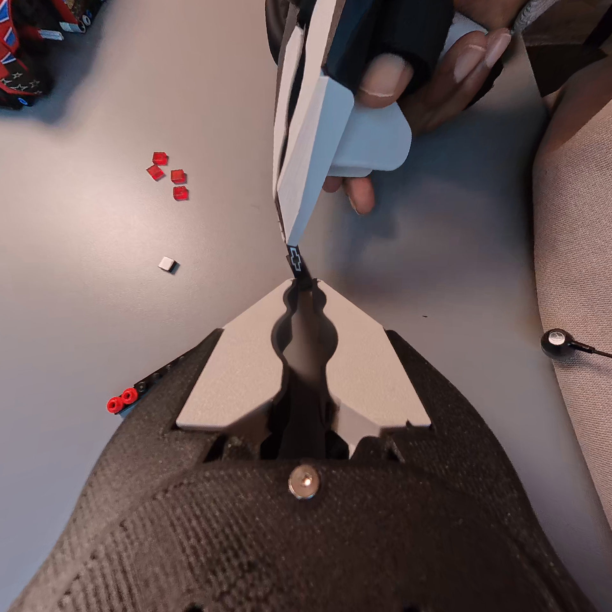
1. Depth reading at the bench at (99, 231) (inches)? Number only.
6.6
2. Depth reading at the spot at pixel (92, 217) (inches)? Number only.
6.7
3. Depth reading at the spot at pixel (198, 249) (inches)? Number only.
6.5
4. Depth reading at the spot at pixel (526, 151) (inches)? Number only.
7.1
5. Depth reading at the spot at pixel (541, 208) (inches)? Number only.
6.1
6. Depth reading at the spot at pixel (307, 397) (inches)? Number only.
5.5
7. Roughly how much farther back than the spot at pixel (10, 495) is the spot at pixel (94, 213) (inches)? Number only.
1.7
